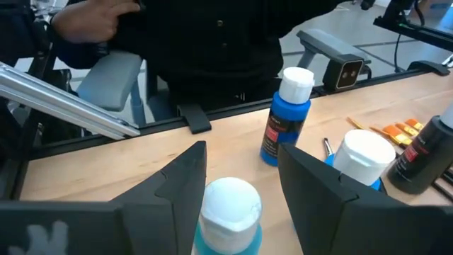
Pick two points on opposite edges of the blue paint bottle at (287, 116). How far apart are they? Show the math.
True size ≈ 3.0 cm
Edges: (270, 112), (303, 120)
Size in pixels = sqrt((303 - 270)^2 + (120 - 112)^2) = 34 px
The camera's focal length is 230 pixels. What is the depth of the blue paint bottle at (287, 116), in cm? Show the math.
Depth = focal length * true size / size in pixels = 230 * 3.0 / 34 = 20.3 cm
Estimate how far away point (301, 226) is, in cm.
8.3
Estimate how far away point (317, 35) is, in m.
0.775
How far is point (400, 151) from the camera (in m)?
0.271
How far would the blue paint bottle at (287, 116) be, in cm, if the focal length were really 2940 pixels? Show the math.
Depth = focal length * true size / size in pixels = 2940 * 3.0 / 34 = 259.4 cm
